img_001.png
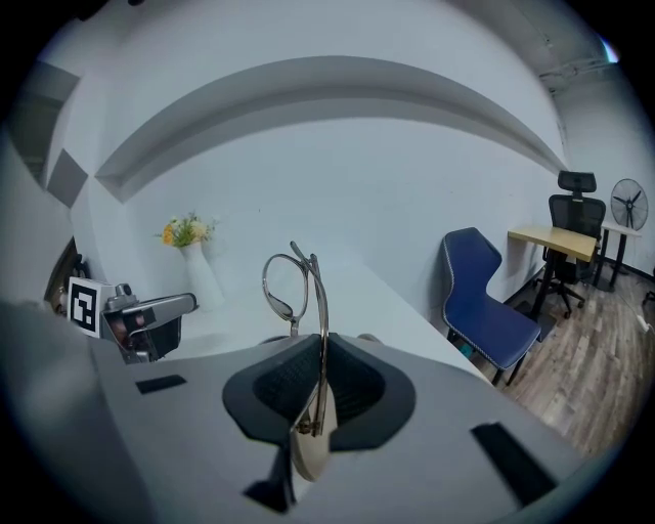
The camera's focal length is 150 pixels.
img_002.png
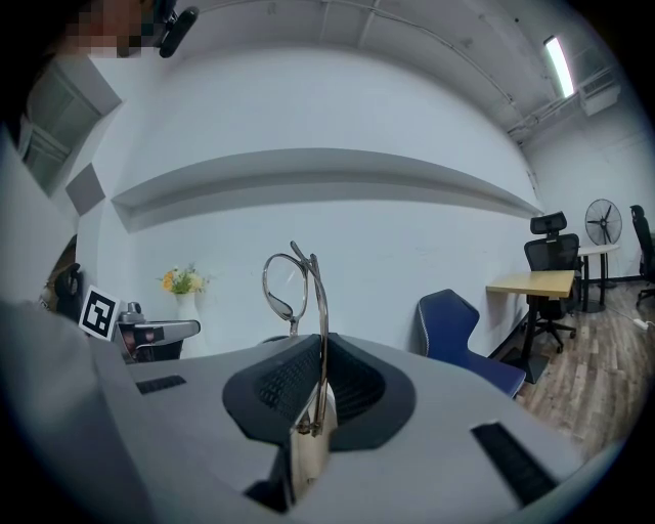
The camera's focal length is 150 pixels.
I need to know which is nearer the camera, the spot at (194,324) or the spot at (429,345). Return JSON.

{"estimate": "spot at (194,324)"}

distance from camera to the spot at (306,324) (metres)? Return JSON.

{"estimate_m": 0.626}

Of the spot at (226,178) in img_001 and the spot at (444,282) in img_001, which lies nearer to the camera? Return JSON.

{"estimate": "spot at (226,178) in img_001"}

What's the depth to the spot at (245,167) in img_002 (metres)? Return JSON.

{"estimate_m": 0.567}

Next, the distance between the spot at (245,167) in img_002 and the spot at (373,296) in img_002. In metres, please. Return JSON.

{"estimate_m": 0.817}

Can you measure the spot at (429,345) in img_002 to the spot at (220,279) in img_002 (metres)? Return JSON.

{"estimate_m": 0.949}

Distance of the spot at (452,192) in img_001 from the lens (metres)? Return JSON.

{"estimate_m": 0.594}

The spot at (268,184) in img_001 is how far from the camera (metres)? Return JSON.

{"estimate_m": 0.505}

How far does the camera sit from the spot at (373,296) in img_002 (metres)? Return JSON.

{"estimate_m": 0.692}

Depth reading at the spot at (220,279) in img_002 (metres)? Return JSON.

{"estimate_m": 0.577}

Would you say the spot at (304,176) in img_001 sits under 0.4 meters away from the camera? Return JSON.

{"estimate": false}

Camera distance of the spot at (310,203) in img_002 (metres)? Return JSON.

{"estimate_m": 0.679}

